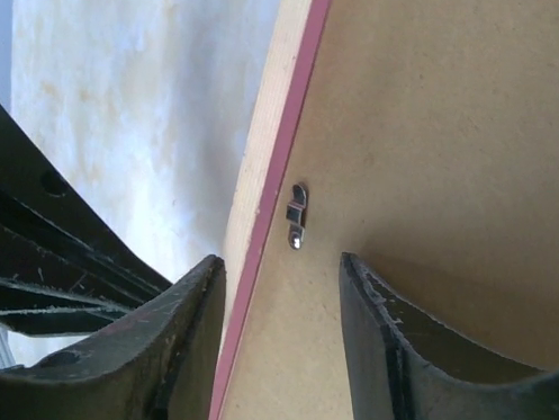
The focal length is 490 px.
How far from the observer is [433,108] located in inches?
4.99

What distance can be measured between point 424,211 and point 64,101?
35.6 centimetres

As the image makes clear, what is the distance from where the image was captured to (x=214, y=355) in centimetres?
11.8

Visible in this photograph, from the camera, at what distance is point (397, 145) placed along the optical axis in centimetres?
13.7

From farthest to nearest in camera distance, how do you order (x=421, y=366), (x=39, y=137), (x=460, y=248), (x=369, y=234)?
(x=39, y=137)
(x=369, y=234)
(x=460, y=248)
(x=421, y=366)

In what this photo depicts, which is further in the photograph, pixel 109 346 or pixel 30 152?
pixel 30 152

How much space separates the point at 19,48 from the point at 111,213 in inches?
11.40

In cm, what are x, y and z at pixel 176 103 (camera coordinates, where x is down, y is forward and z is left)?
(-5.6, 25.6, 5.4)

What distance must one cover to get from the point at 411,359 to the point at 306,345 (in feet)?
0.350

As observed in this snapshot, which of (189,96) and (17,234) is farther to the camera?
(189,96)

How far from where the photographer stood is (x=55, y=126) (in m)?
0.424

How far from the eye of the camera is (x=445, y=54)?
0.122 m

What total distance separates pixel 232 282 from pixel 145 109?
13.9 cm

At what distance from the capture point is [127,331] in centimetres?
8.9

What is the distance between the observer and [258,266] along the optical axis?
0.628 feet

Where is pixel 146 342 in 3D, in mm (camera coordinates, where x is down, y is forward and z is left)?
(22, 82, 22)

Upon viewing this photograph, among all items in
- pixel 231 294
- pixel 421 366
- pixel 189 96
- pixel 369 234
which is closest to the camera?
pixel 421 366

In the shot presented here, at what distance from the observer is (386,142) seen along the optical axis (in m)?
0.140

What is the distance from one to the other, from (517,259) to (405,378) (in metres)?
0.065

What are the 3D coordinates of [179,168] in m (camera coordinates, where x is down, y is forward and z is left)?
(-0.022, 0.259, 0.053)

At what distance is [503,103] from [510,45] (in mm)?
13

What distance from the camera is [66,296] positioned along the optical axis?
0.545 ft
